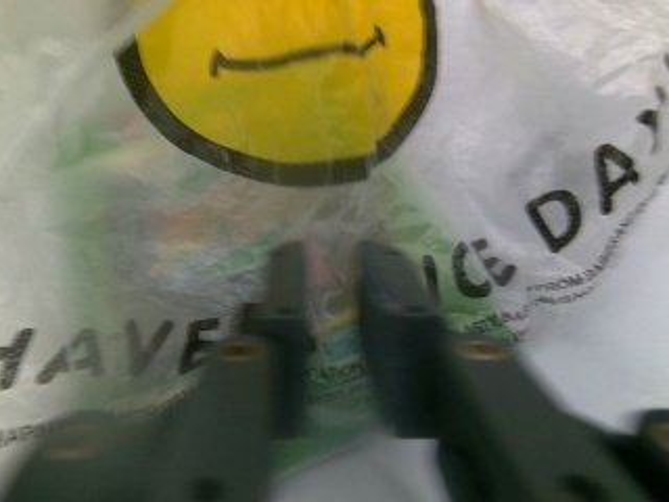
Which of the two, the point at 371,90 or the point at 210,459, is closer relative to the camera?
the point at 210,459

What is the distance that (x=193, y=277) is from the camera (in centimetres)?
12.5

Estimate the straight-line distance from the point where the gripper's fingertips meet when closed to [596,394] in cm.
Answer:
7.5

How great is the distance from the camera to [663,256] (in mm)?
143

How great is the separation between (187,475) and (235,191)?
0.328ft

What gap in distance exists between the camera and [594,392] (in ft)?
0.400

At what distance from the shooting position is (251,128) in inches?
5.53

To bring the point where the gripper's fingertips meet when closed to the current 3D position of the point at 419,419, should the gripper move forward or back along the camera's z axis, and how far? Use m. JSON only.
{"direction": "back", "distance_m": 0.033}

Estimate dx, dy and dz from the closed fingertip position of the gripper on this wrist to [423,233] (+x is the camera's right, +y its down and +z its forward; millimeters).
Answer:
(27, -11, 19)

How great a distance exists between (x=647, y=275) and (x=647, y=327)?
0.017m

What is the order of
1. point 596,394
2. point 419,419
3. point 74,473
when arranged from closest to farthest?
point 74,473
point 419,419
point 596,394

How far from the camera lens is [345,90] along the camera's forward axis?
0.136 m

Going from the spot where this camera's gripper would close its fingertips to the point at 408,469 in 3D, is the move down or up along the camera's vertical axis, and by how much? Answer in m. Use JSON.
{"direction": "down", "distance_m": 0.038}

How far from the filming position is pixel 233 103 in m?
0.139

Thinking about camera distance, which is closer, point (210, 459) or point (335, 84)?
point (210, 459)

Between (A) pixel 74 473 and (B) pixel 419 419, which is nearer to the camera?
(A) pixel 74 473

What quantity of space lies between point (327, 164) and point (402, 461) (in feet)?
0.271

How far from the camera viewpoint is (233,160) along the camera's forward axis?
14.0cm

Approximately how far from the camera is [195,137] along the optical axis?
0.141 m

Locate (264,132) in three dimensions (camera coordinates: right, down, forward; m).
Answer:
(-0.022, -0.037, 0.140)

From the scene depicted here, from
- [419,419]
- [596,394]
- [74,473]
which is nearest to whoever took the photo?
[74,473]

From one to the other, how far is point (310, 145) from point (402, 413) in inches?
3.39

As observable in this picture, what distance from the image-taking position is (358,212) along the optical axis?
13.2cm

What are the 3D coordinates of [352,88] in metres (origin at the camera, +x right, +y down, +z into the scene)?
(0.005, -0.048, 0.136)

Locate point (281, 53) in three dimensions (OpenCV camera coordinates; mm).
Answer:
(-16, -60, 136)

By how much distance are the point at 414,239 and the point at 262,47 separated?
0.241 ft

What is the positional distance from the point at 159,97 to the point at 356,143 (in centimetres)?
6.4
